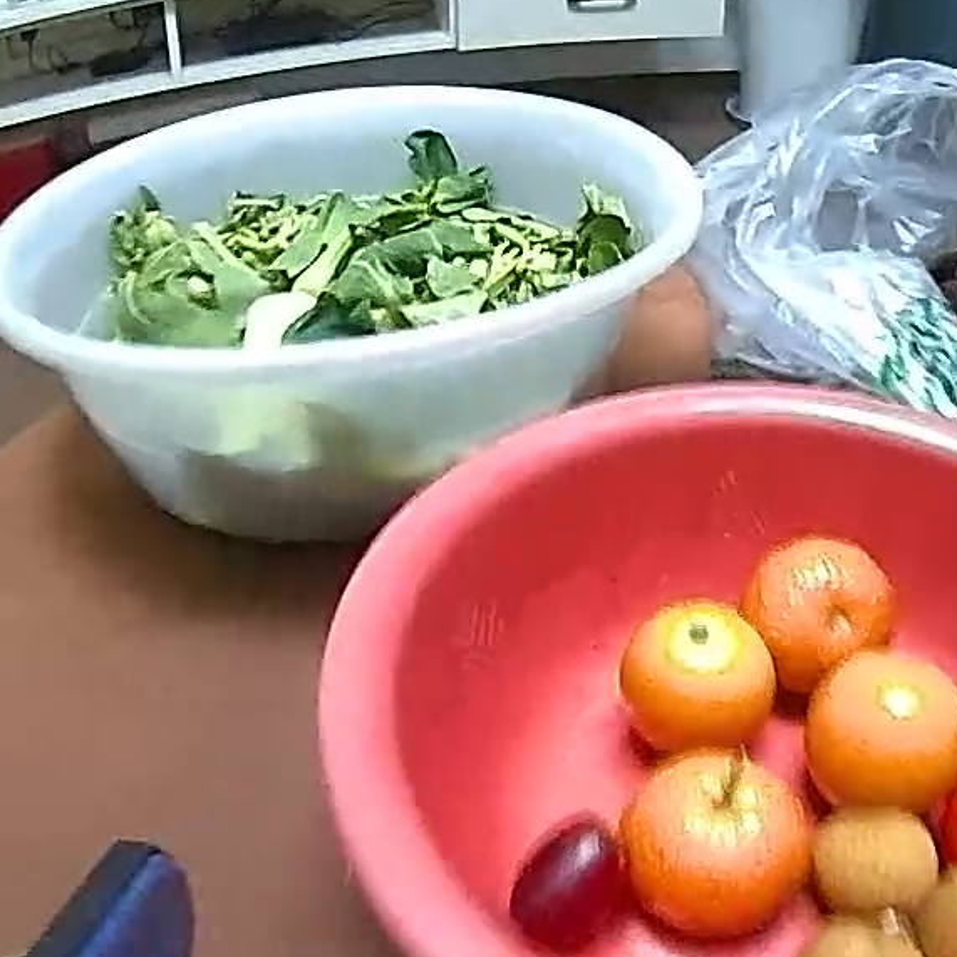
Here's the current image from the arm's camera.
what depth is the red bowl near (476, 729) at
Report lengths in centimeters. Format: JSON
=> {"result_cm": 22.4}
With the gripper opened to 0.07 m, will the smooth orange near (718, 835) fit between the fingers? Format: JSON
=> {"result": true}
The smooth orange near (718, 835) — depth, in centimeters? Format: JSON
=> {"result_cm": 20.0}
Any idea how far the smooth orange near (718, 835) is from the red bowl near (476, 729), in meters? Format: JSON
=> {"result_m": 0.058}
